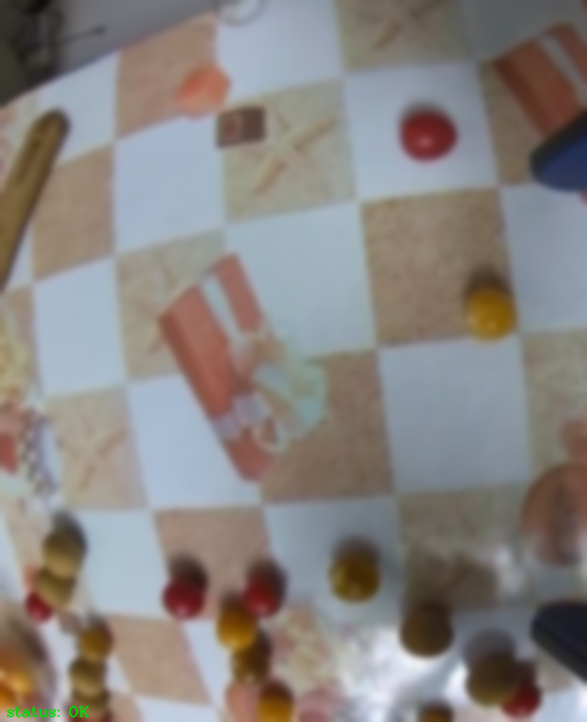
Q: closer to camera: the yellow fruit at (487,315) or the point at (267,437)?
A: Should be the yellow fruit at (487,315).
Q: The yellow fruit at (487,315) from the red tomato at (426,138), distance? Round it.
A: It comes to 0.08 metres.
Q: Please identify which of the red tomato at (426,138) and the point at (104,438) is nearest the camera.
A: It's the red tomato at (426,138).
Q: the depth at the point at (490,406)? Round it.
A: That's 0.20 metres.
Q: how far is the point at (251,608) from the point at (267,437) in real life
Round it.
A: About 0.08 metres.
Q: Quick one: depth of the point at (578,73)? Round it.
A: I'd say 0.17 metres.
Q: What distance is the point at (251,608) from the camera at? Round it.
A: The camera is 0.22 metres from the point at (251,608).
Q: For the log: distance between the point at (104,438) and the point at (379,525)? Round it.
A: ~0.15 metres
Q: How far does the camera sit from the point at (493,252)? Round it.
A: The camera is 0.20 metres from the point at (493,252).
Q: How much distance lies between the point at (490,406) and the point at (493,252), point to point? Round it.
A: I get 0.07 metres.
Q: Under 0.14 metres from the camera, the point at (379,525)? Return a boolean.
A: false
